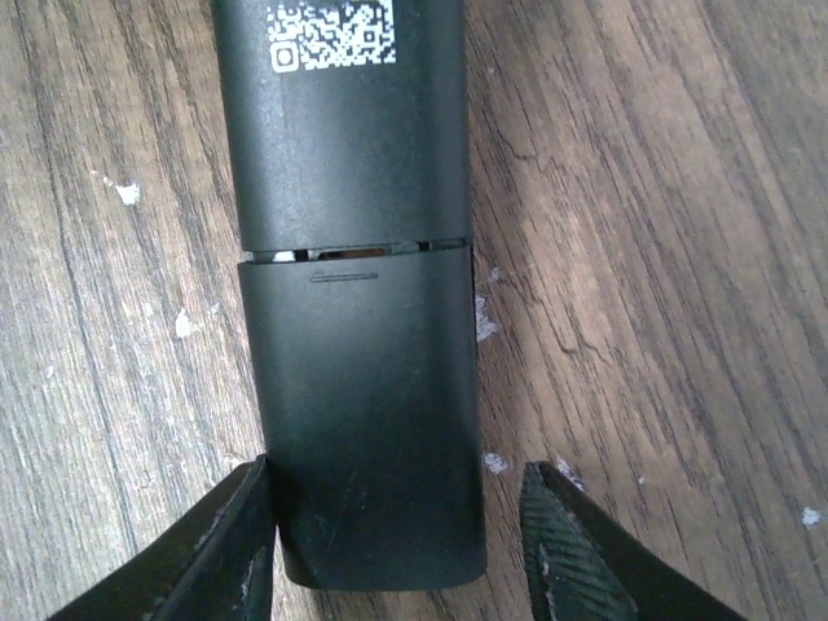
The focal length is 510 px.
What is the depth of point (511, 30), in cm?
11.8
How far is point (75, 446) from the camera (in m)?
0.11
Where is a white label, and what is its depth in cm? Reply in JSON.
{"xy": [349, 32], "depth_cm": 7.3}
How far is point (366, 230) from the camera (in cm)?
7.9
